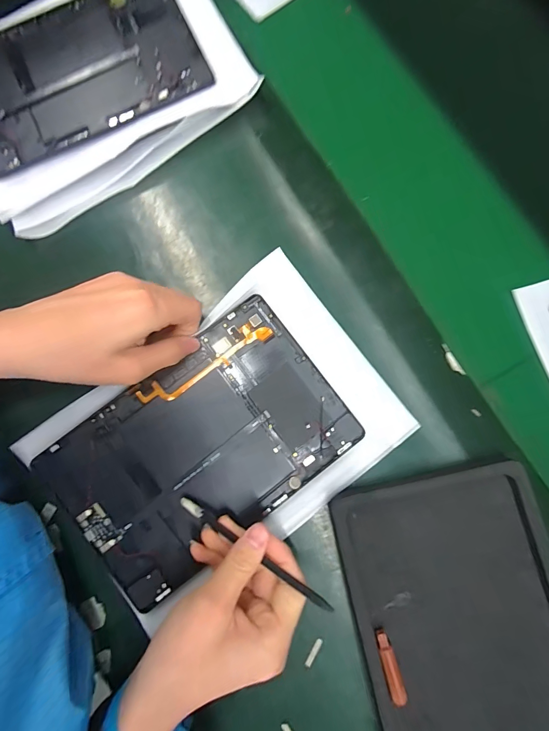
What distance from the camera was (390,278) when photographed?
339mm

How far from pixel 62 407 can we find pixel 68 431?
0.067ft

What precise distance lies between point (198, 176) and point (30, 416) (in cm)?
27.1

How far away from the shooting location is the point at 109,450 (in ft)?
1.017

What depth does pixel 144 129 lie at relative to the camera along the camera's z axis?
1.186 ft

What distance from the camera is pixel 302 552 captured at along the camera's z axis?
0.311m

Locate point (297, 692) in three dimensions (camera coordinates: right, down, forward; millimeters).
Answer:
(18, 260, 292)

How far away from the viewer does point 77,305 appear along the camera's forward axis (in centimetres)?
25.2

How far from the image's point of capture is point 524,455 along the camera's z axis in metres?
0.313

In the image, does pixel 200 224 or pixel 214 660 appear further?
pixel 200 224

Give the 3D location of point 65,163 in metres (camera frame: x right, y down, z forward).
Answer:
(-0.205, -0.197, 0.360)

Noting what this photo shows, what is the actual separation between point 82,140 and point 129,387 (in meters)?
0.252

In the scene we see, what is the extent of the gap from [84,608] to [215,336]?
0.248m

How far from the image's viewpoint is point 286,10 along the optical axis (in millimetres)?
402

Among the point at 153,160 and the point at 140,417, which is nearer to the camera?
the point at 140,417

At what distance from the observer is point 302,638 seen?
0.987 feet

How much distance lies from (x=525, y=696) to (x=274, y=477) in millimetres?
252

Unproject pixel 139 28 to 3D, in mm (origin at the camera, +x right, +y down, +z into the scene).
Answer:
(-138, -344, 377)

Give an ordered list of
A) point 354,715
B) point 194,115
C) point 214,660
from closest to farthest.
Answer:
1. point 214,660
2. point 354,715
3. point 194,115

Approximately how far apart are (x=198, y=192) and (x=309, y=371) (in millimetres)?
209

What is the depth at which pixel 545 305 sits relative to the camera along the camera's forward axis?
0.339 meters

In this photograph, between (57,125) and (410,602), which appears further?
(57,125)

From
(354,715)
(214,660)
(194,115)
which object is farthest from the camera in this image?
(194,115)
